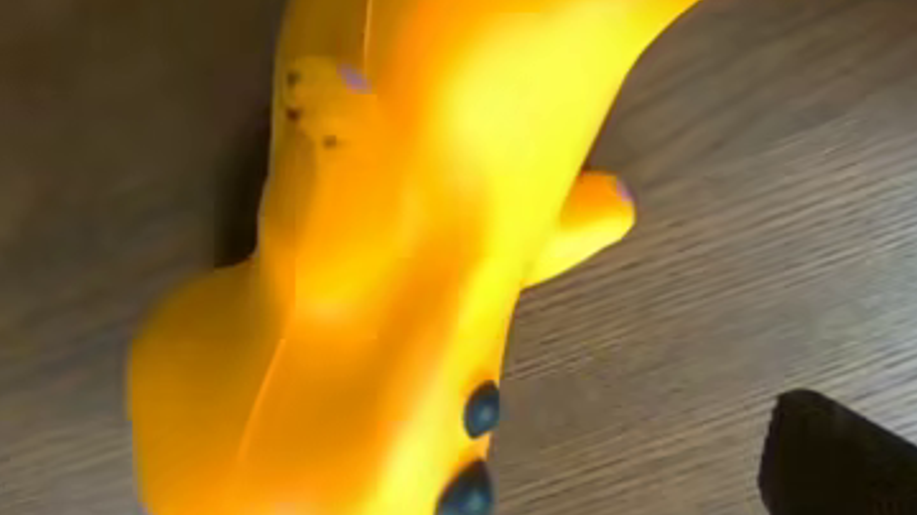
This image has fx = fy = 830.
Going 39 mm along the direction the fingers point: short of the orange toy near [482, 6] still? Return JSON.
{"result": true}
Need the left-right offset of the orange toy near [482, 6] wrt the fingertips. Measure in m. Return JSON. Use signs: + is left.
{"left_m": -0.016}
